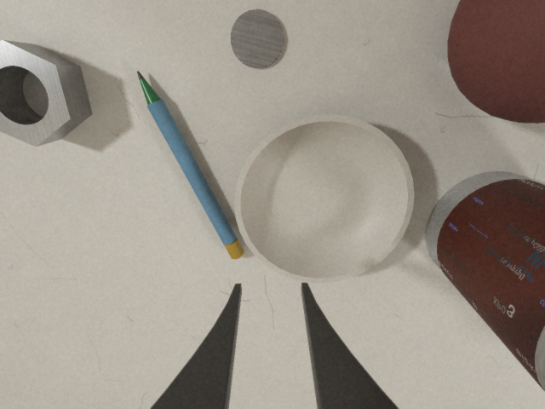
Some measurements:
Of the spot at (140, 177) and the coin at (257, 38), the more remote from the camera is the spot at (140, 177).
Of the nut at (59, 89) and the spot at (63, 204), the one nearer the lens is the nut at (59, 89).
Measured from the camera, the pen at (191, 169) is 17.3 centimeters away.
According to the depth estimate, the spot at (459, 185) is 18.1 centimeters from the camera.
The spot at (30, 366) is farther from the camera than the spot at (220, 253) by 3.0 centimeters.
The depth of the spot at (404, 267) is 20.2 centimeters.
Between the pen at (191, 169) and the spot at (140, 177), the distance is 3.1 centimeters.
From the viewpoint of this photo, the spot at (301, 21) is 15.7 centimeters away.
